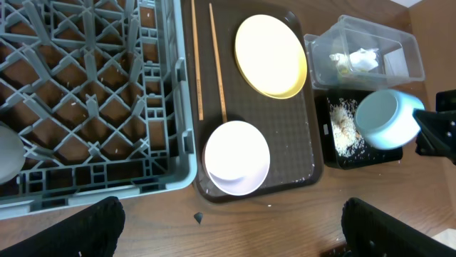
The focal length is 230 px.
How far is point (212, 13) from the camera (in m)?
0.45
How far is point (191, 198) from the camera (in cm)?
38.0
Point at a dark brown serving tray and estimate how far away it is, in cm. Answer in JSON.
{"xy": [283, 118], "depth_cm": 49.5}
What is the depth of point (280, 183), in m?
0.46
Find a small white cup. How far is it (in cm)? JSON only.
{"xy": [388, 128], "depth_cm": 40.0}
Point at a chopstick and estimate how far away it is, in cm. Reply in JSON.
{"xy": [212, 25], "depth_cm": 44.7}
